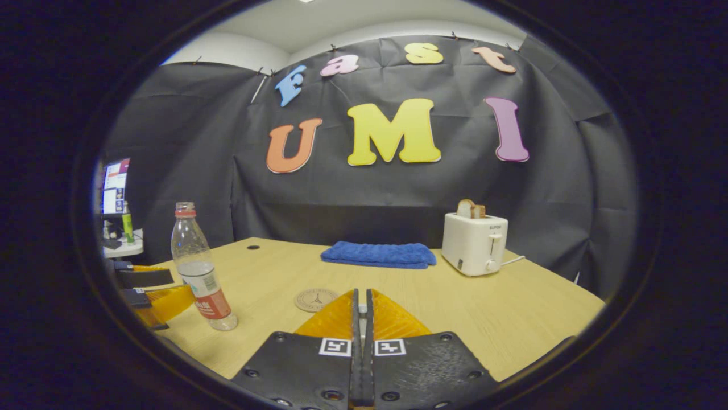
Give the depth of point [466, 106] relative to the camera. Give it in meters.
It's 0.546 m away.
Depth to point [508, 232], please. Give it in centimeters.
It's about 55.0 cm away.
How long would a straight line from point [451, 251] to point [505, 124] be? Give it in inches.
Roughly 22.8 in in a straight line.
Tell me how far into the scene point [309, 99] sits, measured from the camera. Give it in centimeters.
Roughly 80.3 cm from the viewpoint.
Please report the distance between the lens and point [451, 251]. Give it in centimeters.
49.8 cm.
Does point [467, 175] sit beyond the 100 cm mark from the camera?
No.
